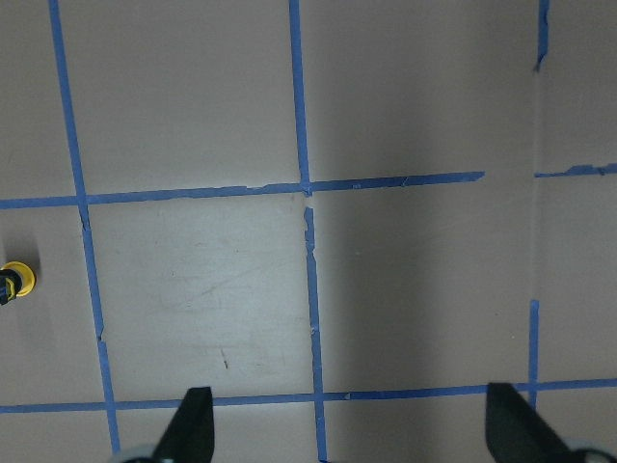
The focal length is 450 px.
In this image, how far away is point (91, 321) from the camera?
0.501 m

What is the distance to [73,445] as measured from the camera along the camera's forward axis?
0.532 metres

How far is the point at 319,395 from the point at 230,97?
33.9 cm

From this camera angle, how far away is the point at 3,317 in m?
0.501

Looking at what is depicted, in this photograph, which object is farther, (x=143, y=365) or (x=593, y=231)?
(x=143, y=365)

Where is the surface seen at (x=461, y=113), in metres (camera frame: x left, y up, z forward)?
(-0.145, 0.118, 0.451)

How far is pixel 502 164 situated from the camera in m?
0.461

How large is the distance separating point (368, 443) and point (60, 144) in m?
0.472

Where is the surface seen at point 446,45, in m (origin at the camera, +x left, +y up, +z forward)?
(-0.127, 0.180, 0.438)

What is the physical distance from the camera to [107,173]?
46.7 cm

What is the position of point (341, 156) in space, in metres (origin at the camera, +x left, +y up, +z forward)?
(-0.026, 0.076, 0.461)

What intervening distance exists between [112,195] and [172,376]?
0.213m

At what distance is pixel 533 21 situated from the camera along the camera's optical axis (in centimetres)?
43.2

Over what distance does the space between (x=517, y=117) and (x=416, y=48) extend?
0.122 meters

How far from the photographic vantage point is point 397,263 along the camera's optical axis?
0.484 metres

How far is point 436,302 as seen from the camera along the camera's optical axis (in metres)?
0.492

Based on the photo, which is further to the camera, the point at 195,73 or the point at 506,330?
the point at 506,330

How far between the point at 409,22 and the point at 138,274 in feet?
1.245

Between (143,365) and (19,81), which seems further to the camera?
(143,365)

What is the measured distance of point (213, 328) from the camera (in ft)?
1.643

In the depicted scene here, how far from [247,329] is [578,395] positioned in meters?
0.384
